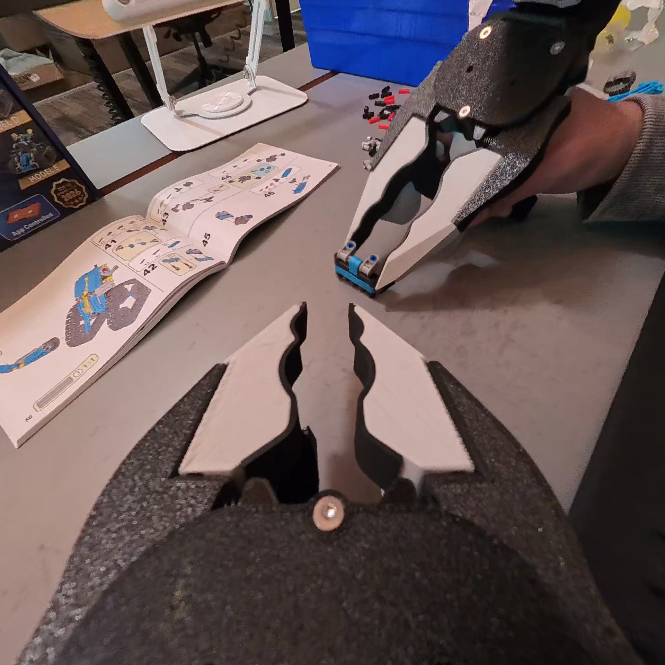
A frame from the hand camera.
Question: Is the spot at column 462, row 144 located more distant from the camera compared to the spot at column 473, row 470?
Answer: Yep.

Question: Is the spot at column 53, row 176 located more distant from the camera compared to the spot at column 455, row 325?
Answer: Yep.

Question: Is the spot at column 70, row 333 located more distant from the camera compared to the spot at column 23, row 608?
Answer: Yep.

